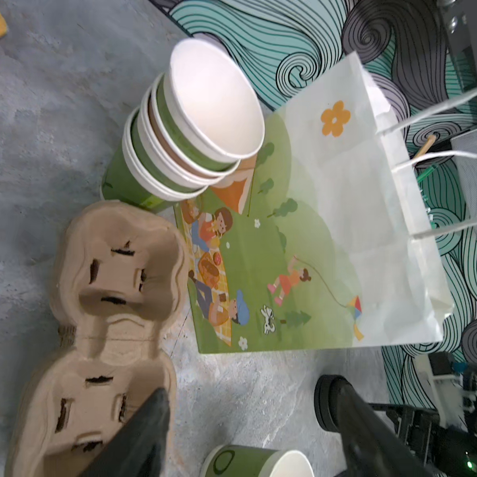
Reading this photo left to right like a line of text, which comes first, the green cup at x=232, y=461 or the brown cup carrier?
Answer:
The brown cup carrier.
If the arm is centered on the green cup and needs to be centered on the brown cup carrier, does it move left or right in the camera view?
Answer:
Left.
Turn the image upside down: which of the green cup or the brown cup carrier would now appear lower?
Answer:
The brown cup carrier.
